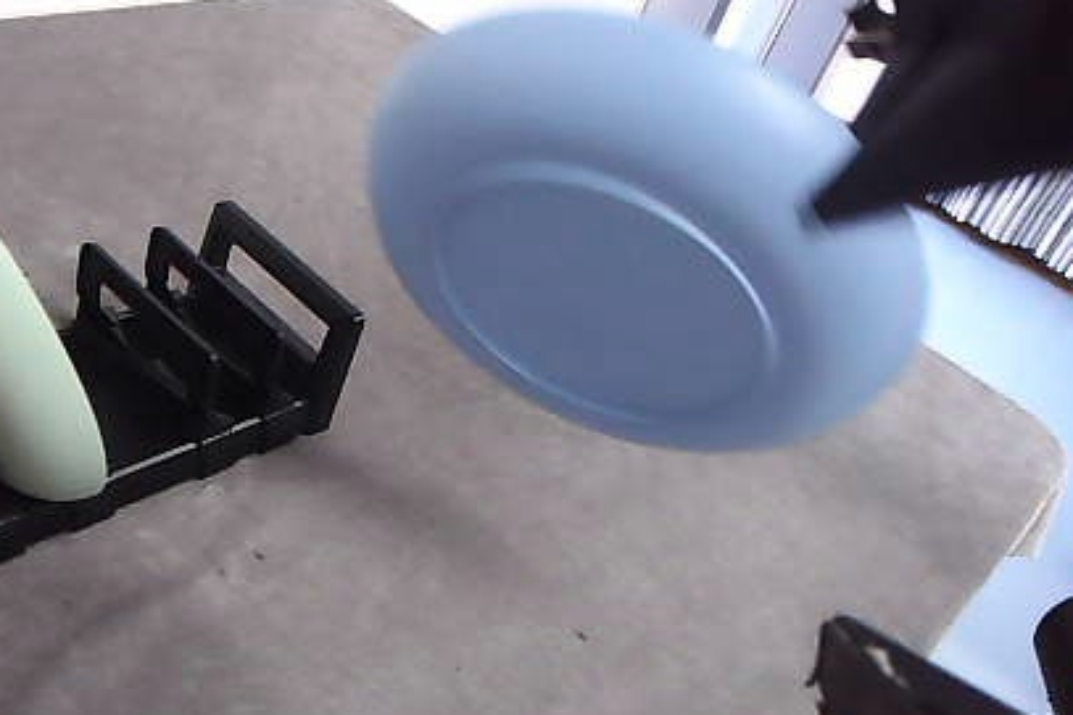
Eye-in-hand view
**Question:** How wide should I open the fingers to get around the blue plate? Give it in millimetres. Roughly is fine. Number only.
**Answer:** 180

**Question:** what is distance of the blue plate to the camera
Give it in millimetres. Roughly is fine. Number only.
**Answer:** 354

